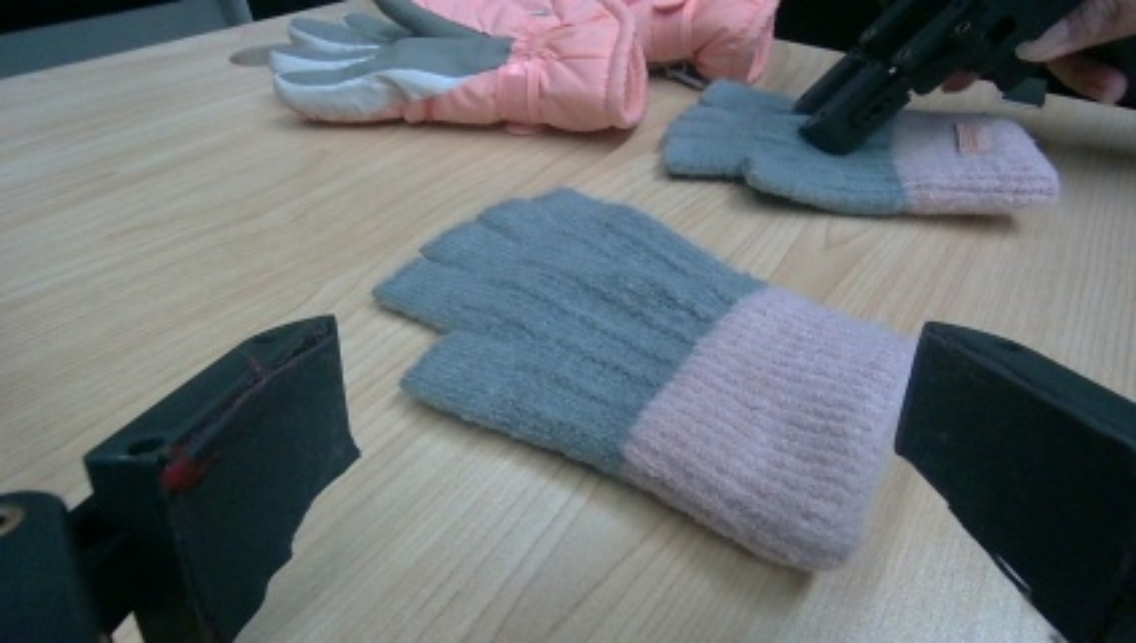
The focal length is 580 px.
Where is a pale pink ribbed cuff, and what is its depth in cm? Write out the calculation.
Position in the image: (759, 446)
Opposite edges: (669, 383), (879, 463)
Span in pixels = √((879 − 669)² + (463 − 383)²) = 225 px
Real span ≈ 5.1 cm
Distance = focal length × real span / span in pixels = 580 × 5.1 / 225 = 13.1 cm
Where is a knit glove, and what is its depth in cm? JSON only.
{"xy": [625, 354], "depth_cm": 16.3}
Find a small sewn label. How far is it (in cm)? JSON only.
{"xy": [971, 135], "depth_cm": 25.3}
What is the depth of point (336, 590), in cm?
12.5
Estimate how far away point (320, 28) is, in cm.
33.9
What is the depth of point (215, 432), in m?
0.064
